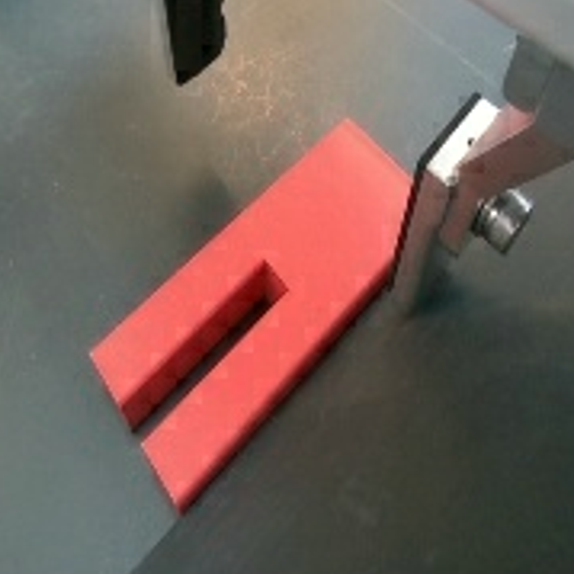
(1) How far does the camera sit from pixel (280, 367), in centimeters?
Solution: 13.3 centimeters.
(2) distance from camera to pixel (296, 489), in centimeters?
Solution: 10.4 centimeters.
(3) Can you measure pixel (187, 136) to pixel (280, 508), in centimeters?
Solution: 11.7 centimeters.
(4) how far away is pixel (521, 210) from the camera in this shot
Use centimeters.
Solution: 10.3 centimeters.
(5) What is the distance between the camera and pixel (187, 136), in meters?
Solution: 0.184 meters.
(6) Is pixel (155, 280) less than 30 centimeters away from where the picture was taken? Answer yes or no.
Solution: Yes.
